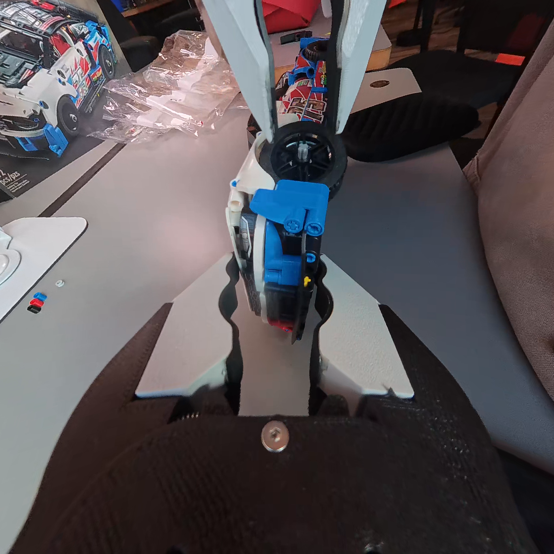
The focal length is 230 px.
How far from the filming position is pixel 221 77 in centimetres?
49.8

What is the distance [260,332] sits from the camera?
194mm

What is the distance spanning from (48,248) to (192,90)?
0.406m

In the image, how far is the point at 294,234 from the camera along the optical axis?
0.097 m

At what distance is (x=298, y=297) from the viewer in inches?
4.43

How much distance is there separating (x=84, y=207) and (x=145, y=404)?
43.3 cm

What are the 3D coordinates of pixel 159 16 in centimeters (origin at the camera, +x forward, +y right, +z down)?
(241.9, -121.8, -271.0)

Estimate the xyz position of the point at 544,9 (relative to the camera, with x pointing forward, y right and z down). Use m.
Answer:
(0.827, 0.953, -0.951)

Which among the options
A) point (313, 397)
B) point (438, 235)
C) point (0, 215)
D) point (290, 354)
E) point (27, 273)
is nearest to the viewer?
point (313, 397)

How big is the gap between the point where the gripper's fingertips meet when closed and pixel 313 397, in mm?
100

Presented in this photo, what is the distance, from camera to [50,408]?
18.5cm

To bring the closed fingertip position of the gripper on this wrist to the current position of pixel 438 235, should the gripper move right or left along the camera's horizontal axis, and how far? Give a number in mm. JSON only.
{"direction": "right", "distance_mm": 154}

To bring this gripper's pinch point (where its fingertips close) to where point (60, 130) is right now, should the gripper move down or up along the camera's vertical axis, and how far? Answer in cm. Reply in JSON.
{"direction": "up", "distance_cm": 27.6}

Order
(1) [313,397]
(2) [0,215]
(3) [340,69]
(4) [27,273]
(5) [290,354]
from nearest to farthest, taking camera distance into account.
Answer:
1. (3) [340,69]
2. (1) [313,397]
3. (5) [290,354]
4. (4) [27,273]
5. (2) [0,215]

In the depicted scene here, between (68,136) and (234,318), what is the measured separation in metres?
0.570

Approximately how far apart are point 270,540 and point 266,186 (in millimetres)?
102

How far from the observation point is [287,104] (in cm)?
14.4

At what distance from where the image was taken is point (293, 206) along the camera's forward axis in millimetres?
91

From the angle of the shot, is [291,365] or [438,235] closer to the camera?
[291,365]

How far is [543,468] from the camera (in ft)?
0.401

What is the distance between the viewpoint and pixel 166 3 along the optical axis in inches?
93.99

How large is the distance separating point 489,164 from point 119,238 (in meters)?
0.426

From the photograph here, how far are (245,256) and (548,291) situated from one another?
185 millimetres

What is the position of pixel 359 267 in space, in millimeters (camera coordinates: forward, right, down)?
(217, 77, -9)

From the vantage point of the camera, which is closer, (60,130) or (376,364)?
(376,364)

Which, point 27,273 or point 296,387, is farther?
point 27,273

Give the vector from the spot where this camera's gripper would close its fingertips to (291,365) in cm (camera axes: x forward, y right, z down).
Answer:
(2.2, 1.1, 8.1)
